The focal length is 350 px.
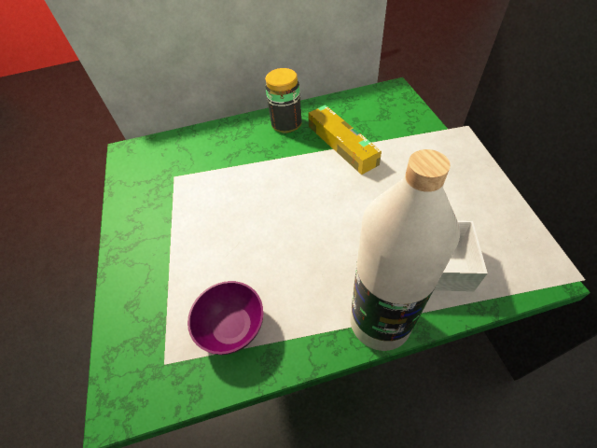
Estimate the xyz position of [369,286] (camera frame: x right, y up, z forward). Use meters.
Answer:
(0.074, -0.064, 0.366)

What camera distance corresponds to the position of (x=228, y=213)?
0.654 meters

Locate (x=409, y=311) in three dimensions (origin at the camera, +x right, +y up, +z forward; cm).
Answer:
(11.9, -9.4, 37.9)

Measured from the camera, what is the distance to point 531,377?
1.184m

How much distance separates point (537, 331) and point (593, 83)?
67.9 centimetres

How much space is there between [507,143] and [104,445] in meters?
1.061

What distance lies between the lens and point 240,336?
1.667 ft

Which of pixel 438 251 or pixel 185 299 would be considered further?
pixel 185 299

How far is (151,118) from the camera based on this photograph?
0.951 meters

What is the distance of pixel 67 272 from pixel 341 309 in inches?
59.51

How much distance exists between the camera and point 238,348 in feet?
1.513

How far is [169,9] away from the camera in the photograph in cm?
77.0

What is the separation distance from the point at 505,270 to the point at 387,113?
427 mm

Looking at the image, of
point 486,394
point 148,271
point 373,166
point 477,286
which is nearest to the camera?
point 477,286

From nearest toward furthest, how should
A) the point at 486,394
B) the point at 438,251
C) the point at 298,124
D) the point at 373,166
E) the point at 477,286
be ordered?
1. the point at 438,251
2. the point at 477,286
3. the point at 373,166
4. the point at 298,124
5. the point at 486,394

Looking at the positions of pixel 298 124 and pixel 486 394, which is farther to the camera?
pixel 486 394

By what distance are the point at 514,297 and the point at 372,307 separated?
0.268 meters

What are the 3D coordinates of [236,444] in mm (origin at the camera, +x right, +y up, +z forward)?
(-199, -707, 1126)

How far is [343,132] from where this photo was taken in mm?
711

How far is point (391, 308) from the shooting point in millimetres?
374

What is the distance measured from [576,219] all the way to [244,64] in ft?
2.863

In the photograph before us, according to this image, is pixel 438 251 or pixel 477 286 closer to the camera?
pixel 438 251

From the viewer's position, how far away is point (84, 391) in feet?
4.121
